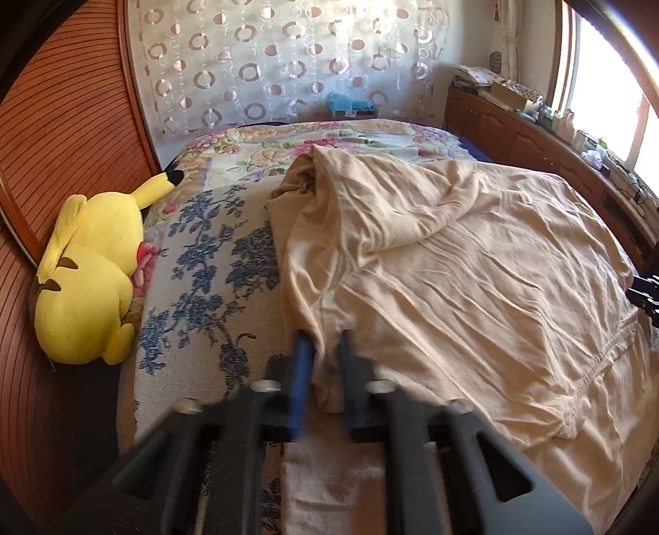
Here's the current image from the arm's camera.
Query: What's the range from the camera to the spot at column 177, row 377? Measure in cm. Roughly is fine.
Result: Roughly 12 cm
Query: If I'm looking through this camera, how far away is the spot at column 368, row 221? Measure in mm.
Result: Roughly 151 mm
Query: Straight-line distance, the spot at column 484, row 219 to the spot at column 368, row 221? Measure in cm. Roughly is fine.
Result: Roughly 13 cm
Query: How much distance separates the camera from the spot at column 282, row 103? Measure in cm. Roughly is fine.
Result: Roughly 147 cm
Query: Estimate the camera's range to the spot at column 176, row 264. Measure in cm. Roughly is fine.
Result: Roughly 17 cm
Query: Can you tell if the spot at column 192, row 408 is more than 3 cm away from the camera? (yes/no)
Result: Yes
